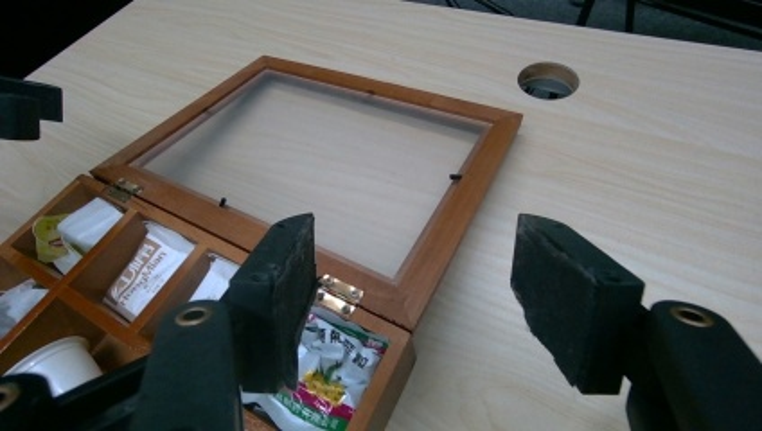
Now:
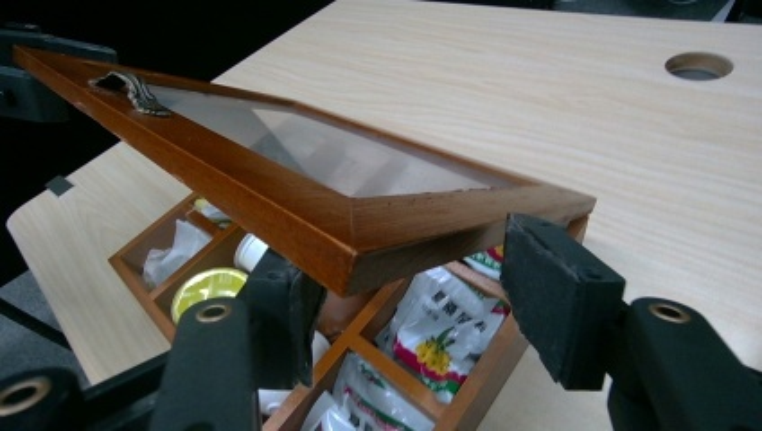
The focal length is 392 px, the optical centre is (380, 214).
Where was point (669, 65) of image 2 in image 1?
[522, 76]
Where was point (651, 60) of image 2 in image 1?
[505, 71]
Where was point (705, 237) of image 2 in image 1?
hidden
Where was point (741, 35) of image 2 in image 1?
[587, 41]
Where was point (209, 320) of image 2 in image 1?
on the gripper
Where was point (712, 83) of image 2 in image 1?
[560, 103]
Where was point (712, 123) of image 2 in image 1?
[558, 154]
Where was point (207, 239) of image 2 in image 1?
out of view
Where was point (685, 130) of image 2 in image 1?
[534, 164]
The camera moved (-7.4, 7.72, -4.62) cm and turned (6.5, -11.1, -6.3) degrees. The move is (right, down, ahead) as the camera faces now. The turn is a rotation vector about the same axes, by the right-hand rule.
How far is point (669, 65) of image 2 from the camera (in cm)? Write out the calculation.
Same point in image 1: (522, 76)
Lens distortion: small
With the camera's turn undone = (522, 76) rotated by (-6.5, 11.1, 6.3) degrees = (623, 135)
Disparity in y = 135 - 65 = 70 px
Pixels from centre = 135 - 214 = -79 px
Depth = (focal length * move down - pixels from centre * move ahead) / disparity = (392 * 7.72 - (-79) * (-4.62)) / 70 = (3026.24 - 364.98) / 70 = 2661.26 / 70 = 38.0 cm
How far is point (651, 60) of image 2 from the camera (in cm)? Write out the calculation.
Same point in image 1: (505, 71)
Lens distortion: small
With the camera's turn undone = (505, 71) rotated by (-6.5, 11.1, 6.3) degrees = (603, 129)
Disparity in y = 129 - 60 = 69 px
Pixels from centre = 129 - 214 = -85 px
Depth = (focal length * move down - pixels from centre * move ahead) / disparity = (392 * 7.72 - (-85) * (-4.62)) / 69 = (3026.24 - 392.7) / 69 = 2633.54 / 69 = 38.2 cm
